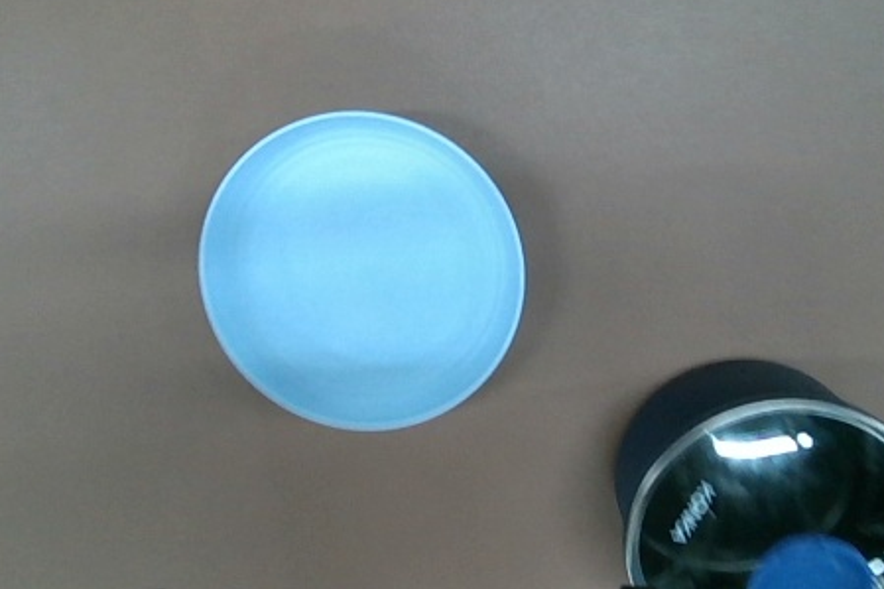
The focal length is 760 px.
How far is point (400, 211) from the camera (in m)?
0.473
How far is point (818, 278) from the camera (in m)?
0.465
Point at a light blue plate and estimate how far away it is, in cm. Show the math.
Position in the image: (365, 257)
Endpoints: (199, 270), (524, 270)
Size in the image = 524 - 199 = 325 px
Real size: about 20.0 cm
Distance from the camera = focal length * real size / size in the image = 760 * 20.0 / 325 = 46.8 cm
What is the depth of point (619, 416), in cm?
49.9
